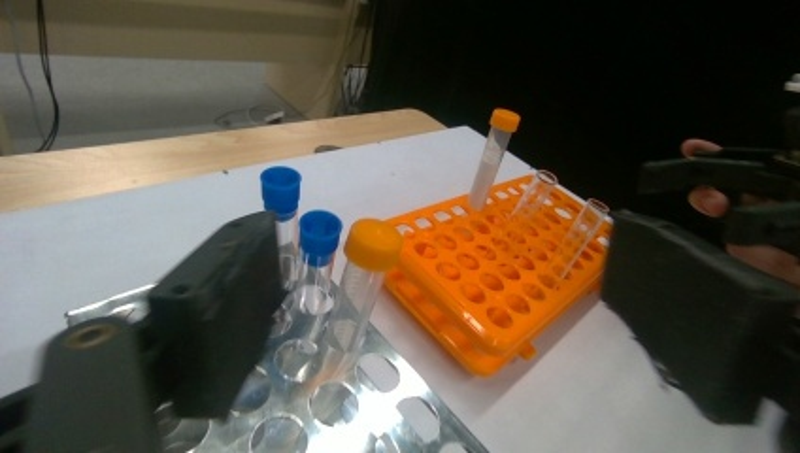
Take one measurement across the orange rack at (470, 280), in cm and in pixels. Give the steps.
Physical size: about 12.5 cm
Endpoints: (444, 202), (558, 315)
Size in the image = sqrt((558 - 444)^2 + (315 - 202)^2) = 161 px
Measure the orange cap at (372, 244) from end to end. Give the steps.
Physical size: about 1.9 cm
Endpoints: (348, 236), (398, 253)
Size in the image = sqrt((398 - 348)^2 + (253 - 236)^2) = 53 px
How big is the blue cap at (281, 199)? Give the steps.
Physical size: about 2.2 cm
Endpoints: (281, 167), (281, 219)
Size in the image = 219 - 167 = 52 px
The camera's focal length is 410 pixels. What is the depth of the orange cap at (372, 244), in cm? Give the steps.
Distance from the camera = focal length * physical size / size in the image = 410 * 1.9 / 53 = 14.7 cm
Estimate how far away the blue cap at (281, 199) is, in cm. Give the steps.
Distance from the camera = focal length * physical size / size in the image = 410 * 2.2 / 52 = 17.3 cm
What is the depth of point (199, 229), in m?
0.31
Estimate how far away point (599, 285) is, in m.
0.39
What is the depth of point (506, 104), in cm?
126.1
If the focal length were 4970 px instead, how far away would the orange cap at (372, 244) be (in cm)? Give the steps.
Distance from the camera = focal length * physical size / size in the image = 4970 * 1.9 / 53 = 178.2 cm
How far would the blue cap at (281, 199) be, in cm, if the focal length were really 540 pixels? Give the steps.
Distance from the camera = focal length * physical size / size in the image = 540 * 2.2 / 52 = 22.8 cm
